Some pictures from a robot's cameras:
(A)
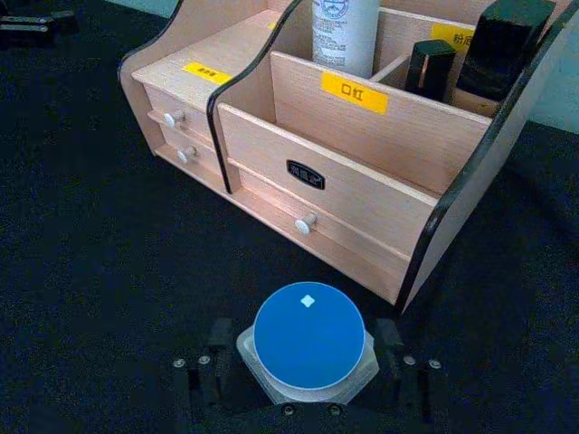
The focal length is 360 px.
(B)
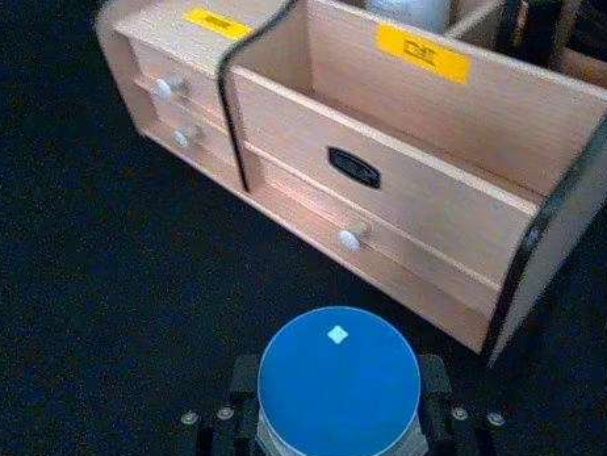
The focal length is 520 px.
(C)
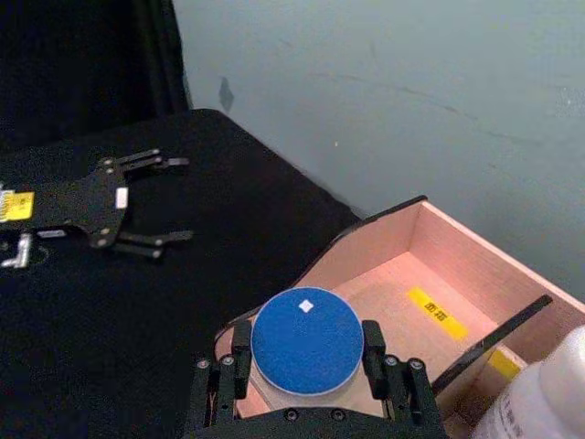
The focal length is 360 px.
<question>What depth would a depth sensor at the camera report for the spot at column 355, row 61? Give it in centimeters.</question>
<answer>The distance between the lens and the spot at column 355, row 61 is 40.1 centimetres.</answer>
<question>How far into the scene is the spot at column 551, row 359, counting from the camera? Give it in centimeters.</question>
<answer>The camera depth at the spot at column 551, row 359 is 13.7 centimetres.</answer>
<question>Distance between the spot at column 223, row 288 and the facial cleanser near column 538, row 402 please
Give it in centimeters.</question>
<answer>The direct distance between the spot at column 223, row 288 and the facial cleanser near column 538, row 402 works out to 30.7 centimetres.</answer>
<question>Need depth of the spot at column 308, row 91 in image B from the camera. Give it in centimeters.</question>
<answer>The spot at column 308, row 91 in image B is at a depth of 30.6 centimetres.</answer>
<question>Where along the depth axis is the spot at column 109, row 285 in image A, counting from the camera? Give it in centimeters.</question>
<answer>The spot at column 109, row 285 in image A lies at roughly 25.9 centimetres from the camera.</answer>
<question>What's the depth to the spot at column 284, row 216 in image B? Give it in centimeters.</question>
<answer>The distance between the lens and the spot at column 284, row 216 in image B is 29.9 centimetres.</answer>
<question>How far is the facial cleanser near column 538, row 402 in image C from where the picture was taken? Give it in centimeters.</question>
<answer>The camera sees the facial cleanser near column 538, row 402 in image C at a depth of 13.9 centimetres.</answer>
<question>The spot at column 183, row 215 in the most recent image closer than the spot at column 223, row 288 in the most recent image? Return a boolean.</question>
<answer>false</answer>
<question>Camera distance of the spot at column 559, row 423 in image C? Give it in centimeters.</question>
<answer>Measured from the camera, the spot at column 559, row 423 in image C is 13.2 centimetres away.</answer>
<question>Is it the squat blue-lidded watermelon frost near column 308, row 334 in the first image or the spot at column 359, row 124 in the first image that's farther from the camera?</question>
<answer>Measured from the camera, the farther of the squat blue-lidded watermelon frost near column 308, row 334 in the first image and the spot at column 359, row 124 in the first image is the spot at column 359, row 124 in the first image.</answer>
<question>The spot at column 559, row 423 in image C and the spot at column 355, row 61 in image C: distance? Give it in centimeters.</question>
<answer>In the real scene, the spot at column 559, row 423 in image C and the spot at column 355, row 61 in image C are separated by 37.0 centimetres, point to point.</answer>
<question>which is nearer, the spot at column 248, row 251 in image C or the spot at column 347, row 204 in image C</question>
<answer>Weighing the spot at column 248, row 251 in image C against the spot at column 347, row 204 in image C for camera distance, the nearer is the spot at column 248, row 251 in image C.</answer>
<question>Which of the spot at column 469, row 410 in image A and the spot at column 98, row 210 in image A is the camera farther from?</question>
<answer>Depth comparison of the spot at column 469, row 410 in image A and the spot at column 98, row 210 in image A: the farther is the spot at column 98, row 210 in image A.</answer>
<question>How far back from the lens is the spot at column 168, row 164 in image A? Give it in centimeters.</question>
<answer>The estimated depth of the spot at column 168, row 164 in image A from the camera is 34.6 centimetres.</answer>
